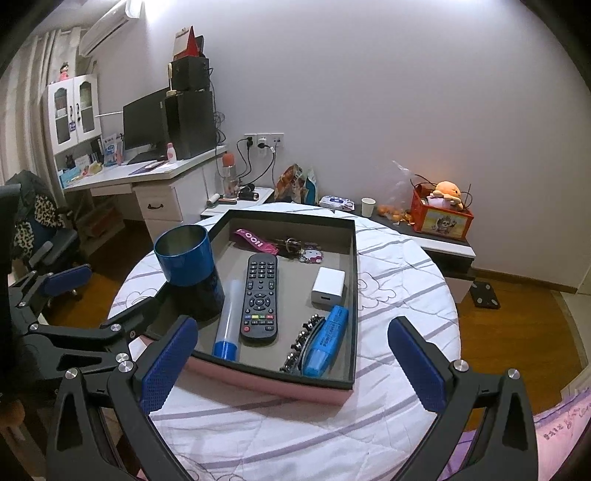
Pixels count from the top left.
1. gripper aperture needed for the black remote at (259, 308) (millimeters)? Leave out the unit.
42
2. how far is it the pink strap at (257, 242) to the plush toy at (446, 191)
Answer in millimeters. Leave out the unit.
1038
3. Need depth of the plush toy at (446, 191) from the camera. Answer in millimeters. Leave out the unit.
929
